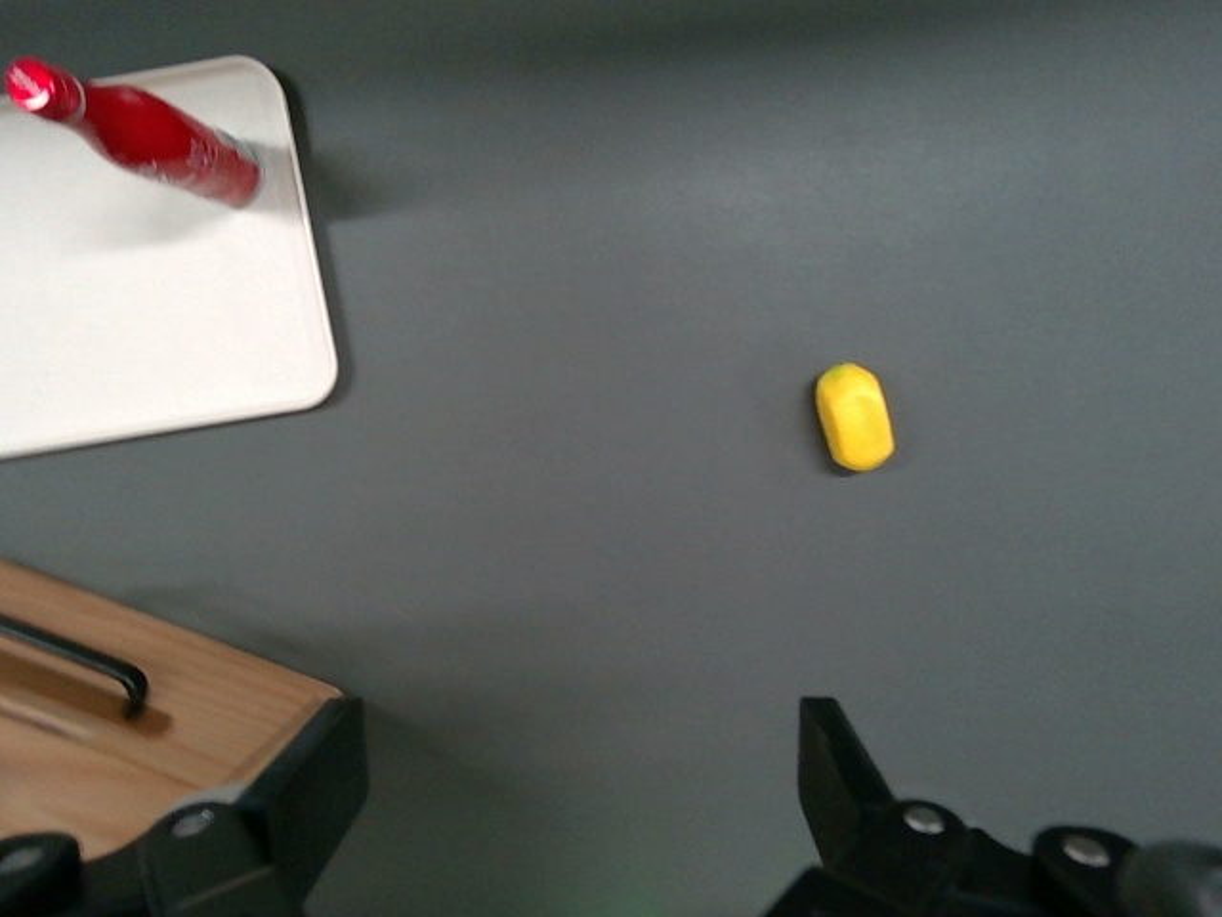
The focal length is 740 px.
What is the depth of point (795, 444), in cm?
57.5
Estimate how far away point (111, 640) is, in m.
0.543
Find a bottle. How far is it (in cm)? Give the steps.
Position in the image: (149, 138)
Endpoints: (116, 162), (150, 94)
Size in pixels = sqrt((150 - 116)**2 + (162 - 94)**2) = 76 px
Actual size ~ 4.6 cm
Depth = focal length * actual size / size in pixels = 740 * 4.6 / 76 = 44.8 cm
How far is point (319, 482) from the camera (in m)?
0.585
